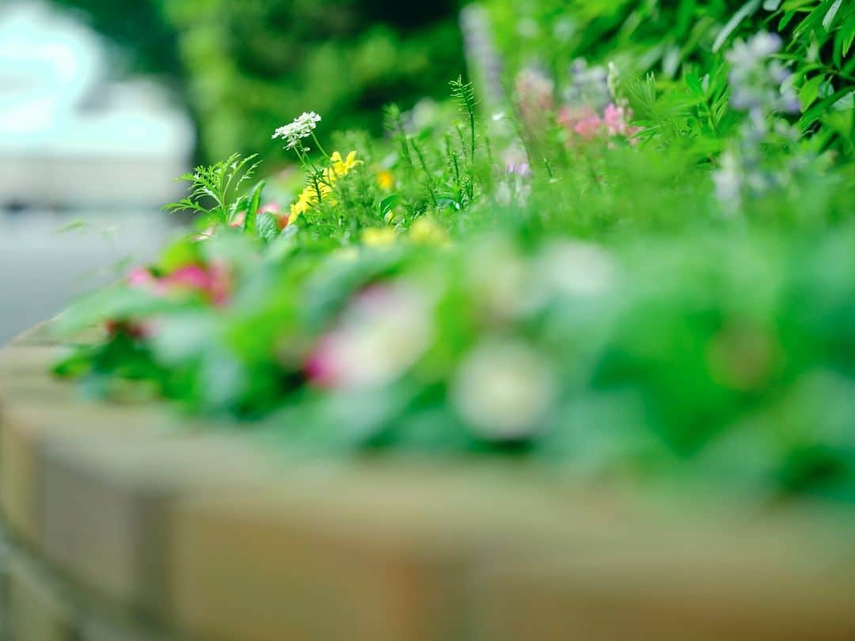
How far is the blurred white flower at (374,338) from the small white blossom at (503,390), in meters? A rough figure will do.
0.08 m
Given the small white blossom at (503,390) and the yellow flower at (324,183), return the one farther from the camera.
The yellow flower
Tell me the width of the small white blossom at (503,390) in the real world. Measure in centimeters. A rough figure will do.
5 cm
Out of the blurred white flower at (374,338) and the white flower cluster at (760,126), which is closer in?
The blurred white flower
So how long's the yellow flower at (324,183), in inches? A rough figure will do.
3 in
